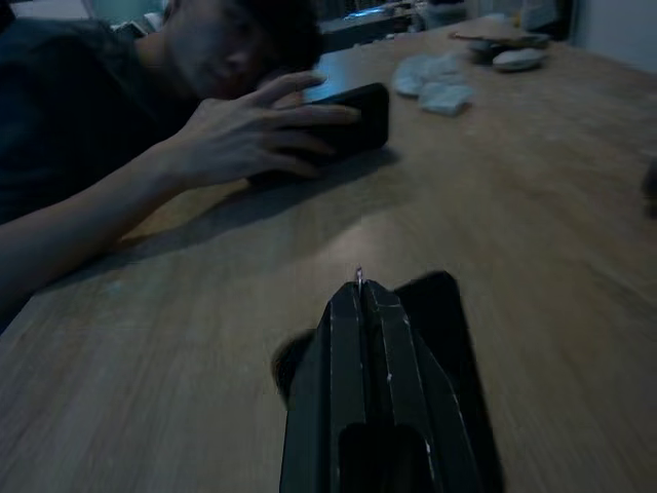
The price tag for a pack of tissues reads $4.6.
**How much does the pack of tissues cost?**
The pack of tissues costs $4.6.

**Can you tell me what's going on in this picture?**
In a dimly lit room, a person leans down close to a wooden table while holding a dark phone, with a black gripper in the foreground and some crumpled white material further back.

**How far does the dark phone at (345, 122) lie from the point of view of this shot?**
Approximately 0.385 meters

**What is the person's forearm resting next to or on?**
On the wooden table

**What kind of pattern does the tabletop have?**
The tabletop has a light brown wood-grain pattern.

